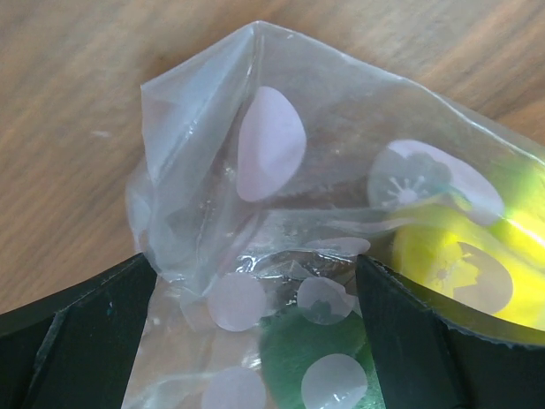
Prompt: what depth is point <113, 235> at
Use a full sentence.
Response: Point <113, 235> lies at roughly 6.3 inches from the camera.

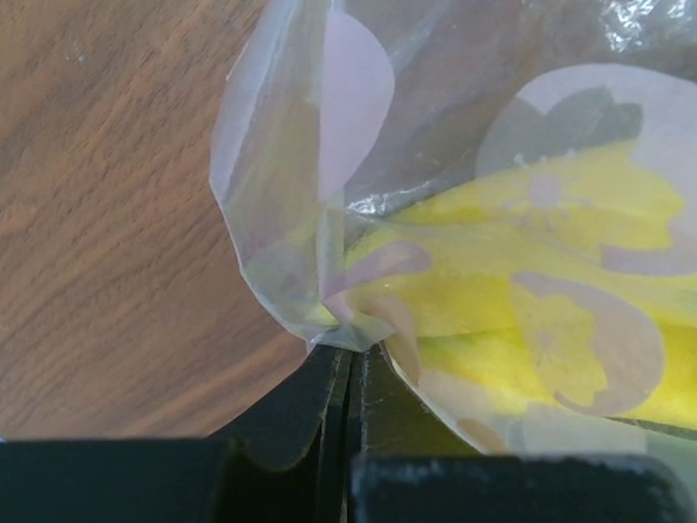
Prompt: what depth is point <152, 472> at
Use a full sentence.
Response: Point <152, 472> lies at roughly 1.3 inches from the camera.

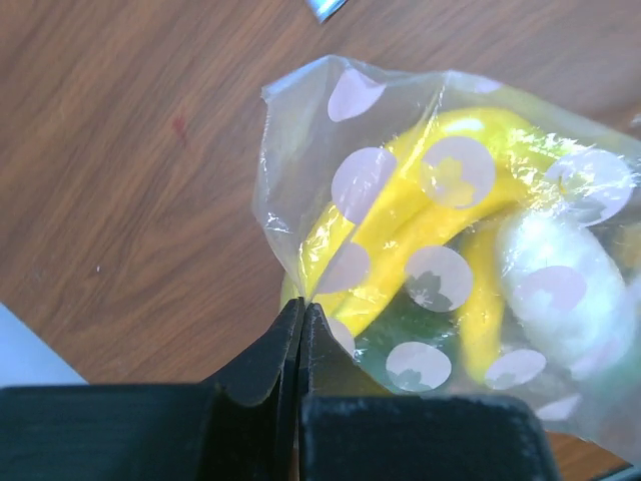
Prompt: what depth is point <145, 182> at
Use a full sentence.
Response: Point <145, 182> lies at roughly 11.0 inches from the camera.

